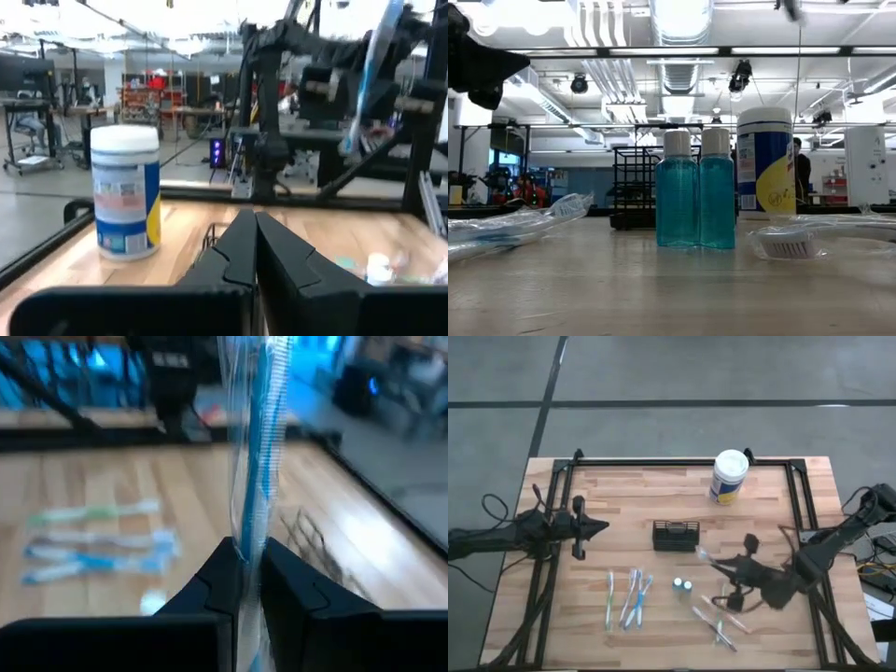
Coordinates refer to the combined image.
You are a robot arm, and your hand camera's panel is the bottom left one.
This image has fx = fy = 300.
1. How far is point (x=364, y=384) away from point (x=2, y=500)? Give it in cm. Answer in a sentence.
My estimate is 332.3 cm.
2. Is point (x=249, y=511) further back in the scene than point (x=445, y=407)? (yes/no)
No.
3. is point (x=431, y=411) more distant from the lens than point (x=289, y=619)
(yes/no)
Yes.
4. Measured from the camera, is point (x=364, y=384) farther than point (x=253, y=500)? (yes/no)
Yes.
5. Give the depth of point (x=2, y=500) relative to the camera. Give it in cm. Tell me briefly.
About 44.3 cm.
6. How far is point (x=445, y=407) from point (x=431, y=411)? Give it in cm. Tell me briefly.
~11.6 cm
